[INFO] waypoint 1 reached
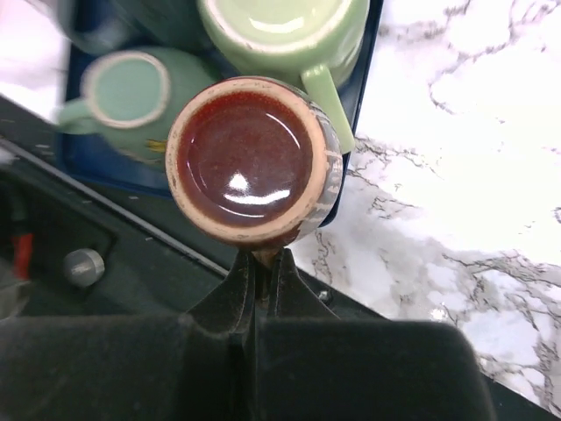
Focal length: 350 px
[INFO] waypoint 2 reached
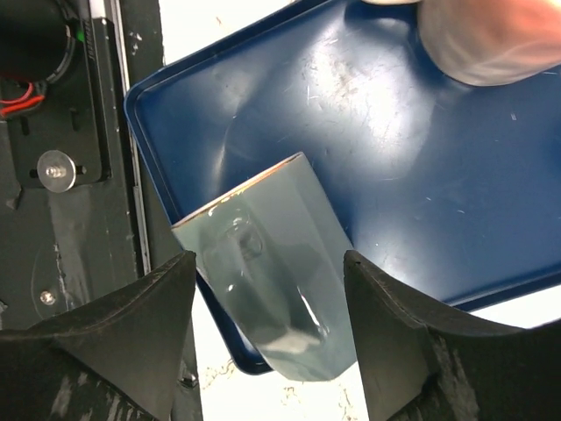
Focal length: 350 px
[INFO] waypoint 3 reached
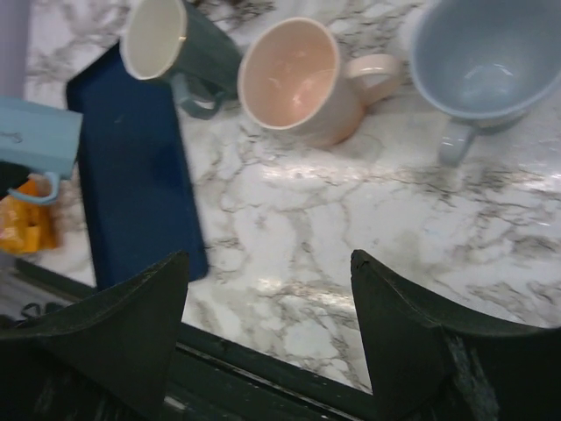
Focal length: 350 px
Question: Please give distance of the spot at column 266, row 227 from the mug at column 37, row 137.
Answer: 0.264 meters

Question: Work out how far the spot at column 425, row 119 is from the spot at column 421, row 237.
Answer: 0.102 meters

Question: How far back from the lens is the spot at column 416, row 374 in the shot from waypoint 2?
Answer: 0.066 meters

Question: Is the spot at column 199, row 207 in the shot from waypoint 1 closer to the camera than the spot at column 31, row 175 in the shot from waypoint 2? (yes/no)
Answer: Yes

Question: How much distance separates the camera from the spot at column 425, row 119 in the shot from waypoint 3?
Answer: 0.298 meters

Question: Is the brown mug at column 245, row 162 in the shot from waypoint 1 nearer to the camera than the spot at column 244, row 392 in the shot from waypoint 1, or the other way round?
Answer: The spot at column 244, row 392 in the shot from waypoint 1

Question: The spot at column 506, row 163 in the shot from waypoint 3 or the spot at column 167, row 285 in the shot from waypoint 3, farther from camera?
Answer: The spot at column 506, row 163 in the shot from waypoint 3

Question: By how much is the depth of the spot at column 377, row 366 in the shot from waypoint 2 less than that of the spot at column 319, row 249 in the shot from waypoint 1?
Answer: 0.160 meters

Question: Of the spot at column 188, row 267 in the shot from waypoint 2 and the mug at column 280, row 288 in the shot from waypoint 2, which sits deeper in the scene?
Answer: The mug at column 280, row 288 in the shot from waypoint 2

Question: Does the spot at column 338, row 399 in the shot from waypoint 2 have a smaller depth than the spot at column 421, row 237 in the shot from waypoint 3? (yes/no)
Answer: Yes

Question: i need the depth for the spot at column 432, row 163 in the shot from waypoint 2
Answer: 0.216 meters

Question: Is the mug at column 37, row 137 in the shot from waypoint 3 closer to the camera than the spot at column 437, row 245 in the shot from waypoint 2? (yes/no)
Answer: No

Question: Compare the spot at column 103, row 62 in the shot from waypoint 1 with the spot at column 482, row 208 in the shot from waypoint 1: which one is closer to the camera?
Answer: The spot at column 103, row 62 in the shot from waypoint 1

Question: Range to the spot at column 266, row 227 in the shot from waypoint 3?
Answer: 0.375 meters

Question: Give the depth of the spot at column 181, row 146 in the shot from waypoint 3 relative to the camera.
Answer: 0.436 meters

